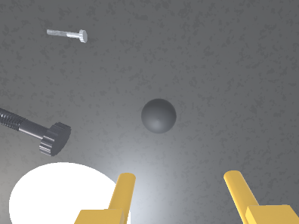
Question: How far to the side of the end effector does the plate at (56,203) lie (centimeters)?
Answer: Around 16.1 centimeters left.

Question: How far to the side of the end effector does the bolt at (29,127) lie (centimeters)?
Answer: Around 15.9 centimeters left.

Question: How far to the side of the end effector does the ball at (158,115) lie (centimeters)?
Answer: Around 1.7 centimeters left.

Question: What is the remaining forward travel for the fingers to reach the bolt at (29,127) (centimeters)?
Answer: Something like 6.8 centimeters.

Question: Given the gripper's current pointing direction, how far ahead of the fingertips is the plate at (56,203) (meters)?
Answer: Looks like 0.067 meters.

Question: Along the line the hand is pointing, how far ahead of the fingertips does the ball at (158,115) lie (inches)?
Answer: It's 2.3 inches.

